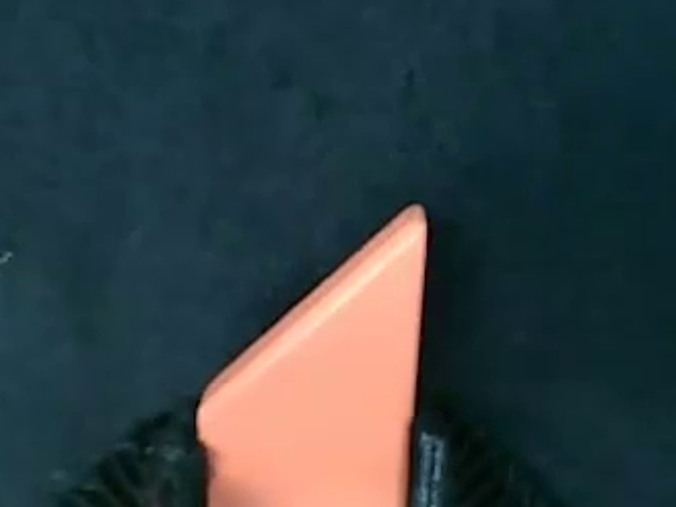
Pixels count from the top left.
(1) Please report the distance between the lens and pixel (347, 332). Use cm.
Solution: Roughly 11.4 cm from the viewpoint.
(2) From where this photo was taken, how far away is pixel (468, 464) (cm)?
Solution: Depth: 11.1 cm.
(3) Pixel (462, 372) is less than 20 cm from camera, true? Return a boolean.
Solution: true
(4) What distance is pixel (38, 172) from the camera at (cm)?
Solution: 12.0 cm or so.
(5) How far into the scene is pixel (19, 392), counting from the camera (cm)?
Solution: It's 13.3 cm away.
